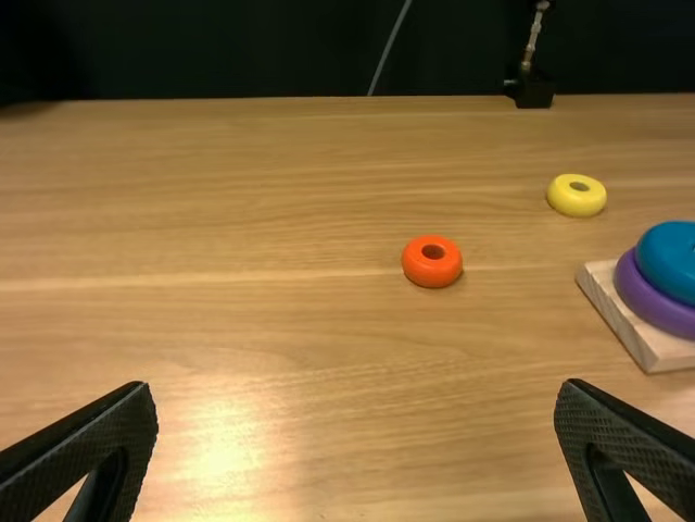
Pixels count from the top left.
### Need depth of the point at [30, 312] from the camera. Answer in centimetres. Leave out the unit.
28.3

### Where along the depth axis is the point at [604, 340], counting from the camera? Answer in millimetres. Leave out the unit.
270

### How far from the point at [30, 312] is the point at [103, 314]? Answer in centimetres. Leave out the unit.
5.0

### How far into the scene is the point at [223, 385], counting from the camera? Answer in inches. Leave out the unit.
9.5

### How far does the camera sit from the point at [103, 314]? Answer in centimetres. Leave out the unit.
28.2

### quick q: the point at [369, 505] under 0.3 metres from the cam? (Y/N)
Y

